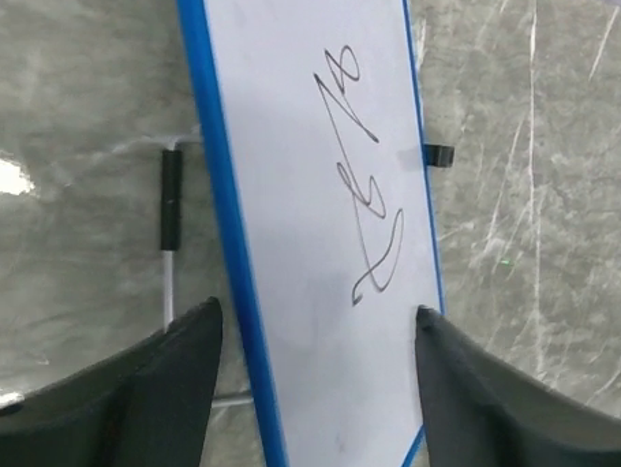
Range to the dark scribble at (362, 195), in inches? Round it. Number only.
9
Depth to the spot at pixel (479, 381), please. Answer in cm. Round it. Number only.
9
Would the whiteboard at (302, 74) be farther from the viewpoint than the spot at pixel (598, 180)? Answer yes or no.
No
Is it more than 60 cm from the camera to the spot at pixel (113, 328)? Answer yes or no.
No
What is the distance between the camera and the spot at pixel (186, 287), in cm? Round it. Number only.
30
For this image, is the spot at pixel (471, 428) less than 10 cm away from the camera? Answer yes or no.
Yes
